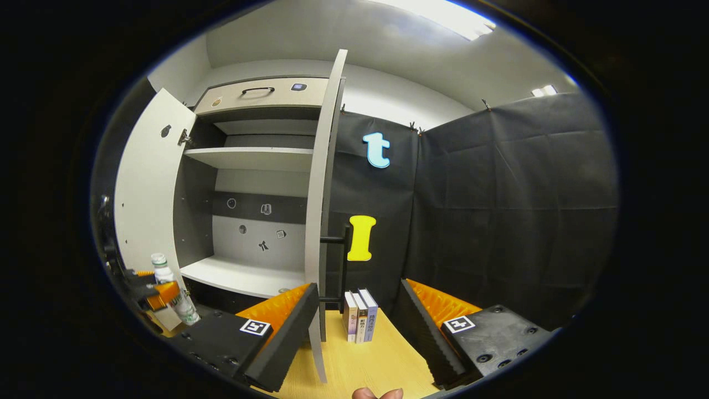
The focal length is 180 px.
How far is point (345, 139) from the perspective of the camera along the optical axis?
1.086 metres

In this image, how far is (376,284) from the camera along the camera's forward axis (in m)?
1.144

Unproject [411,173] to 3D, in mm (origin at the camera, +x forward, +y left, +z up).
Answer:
(1238, -408, 251)

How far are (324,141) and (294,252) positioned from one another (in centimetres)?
65.6

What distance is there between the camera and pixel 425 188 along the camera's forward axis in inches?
45.37

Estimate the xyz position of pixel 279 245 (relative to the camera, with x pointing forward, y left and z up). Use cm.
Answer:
(68.8, 32.2, -20.2)

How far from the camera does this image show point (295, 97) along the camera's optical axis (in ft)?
1.352

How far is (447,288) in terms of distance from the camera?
2.663 ft

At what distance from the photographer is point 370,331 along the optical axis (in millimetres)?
528

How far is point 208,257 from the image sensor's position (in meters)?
0.536

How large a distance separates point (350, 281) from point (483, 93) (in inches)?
137.58

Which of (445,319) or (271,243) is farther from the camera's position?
(271,243)

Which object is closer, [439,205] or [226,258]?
[226,258]

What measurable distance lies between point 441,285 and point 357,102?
5.529ft

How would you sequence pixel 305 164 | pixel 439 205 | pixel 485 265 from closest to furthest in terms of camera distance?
pixel 305 164 → pixel 485 265 → pixel 439 205

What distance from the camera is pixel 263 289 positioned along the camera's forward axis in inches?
16.73

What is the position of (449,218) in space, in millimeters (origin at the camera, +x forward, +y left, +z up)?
(920, -542, -96)

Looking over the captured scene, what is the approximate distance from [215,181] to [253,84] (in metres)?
0.497

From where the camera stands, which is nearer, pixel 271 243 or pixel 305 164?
pixel 305 164

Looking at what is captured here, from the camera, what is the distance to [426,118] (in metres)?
1.480

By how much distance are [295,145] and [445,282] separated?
1133mm

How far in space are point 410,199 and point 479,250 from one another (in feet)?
2.120

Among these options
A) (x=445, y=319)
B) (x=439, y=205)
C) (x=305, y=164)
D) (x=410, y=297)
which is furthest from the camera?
(x=439, y=205)
